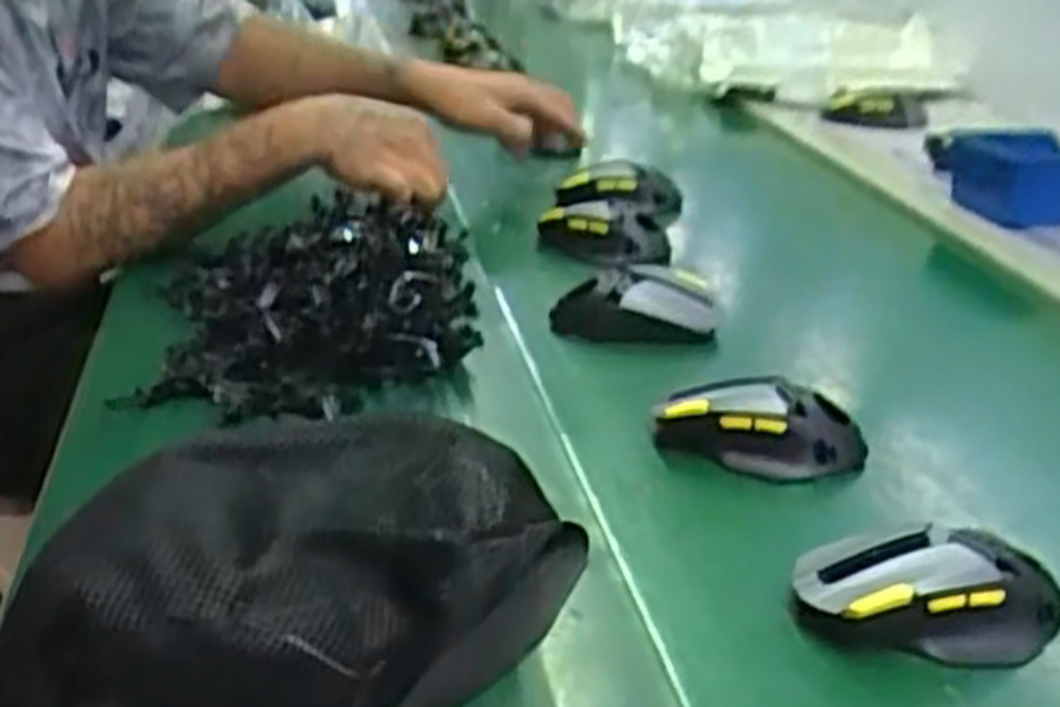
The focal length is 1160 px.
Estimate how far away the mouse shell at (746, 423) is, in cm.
66.2
